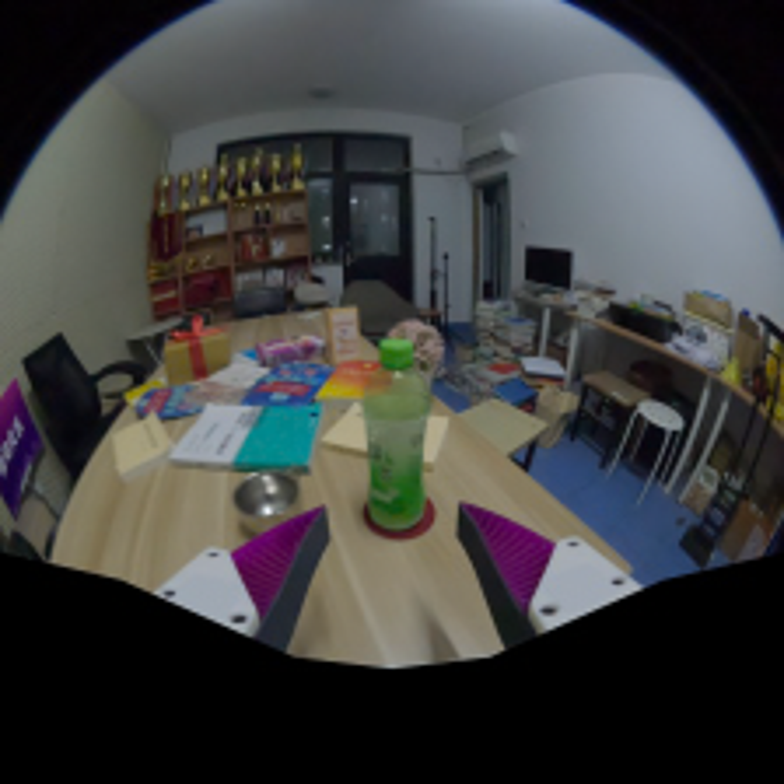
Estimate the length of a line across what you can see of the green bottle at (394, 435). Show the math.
Real size ≈ 4.5 cm
Edges: (369, 435), (421, 435)
Apparent size = 421 - 369 = 52 px
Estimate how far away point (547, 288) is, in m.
2.45
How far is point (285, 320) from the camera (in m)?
1.48
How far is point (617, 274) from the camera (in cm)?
169.3
